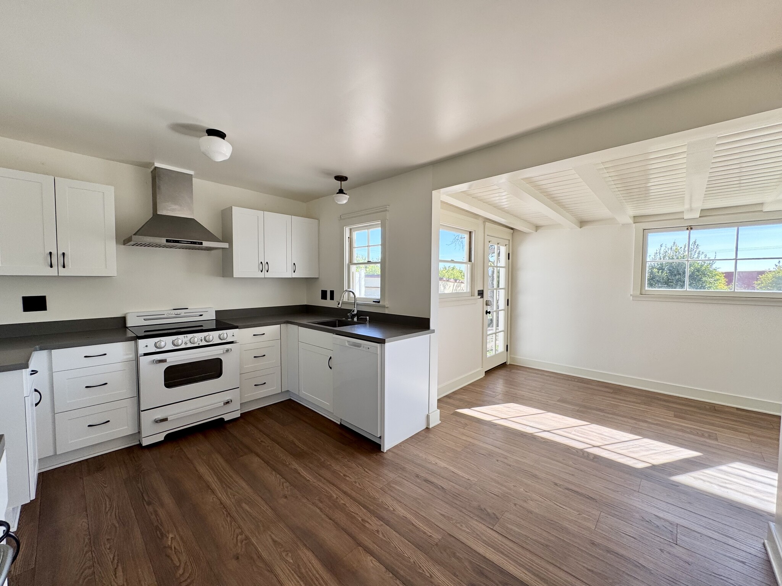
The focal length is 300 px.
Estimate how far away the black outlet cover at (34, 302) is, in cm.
255.5
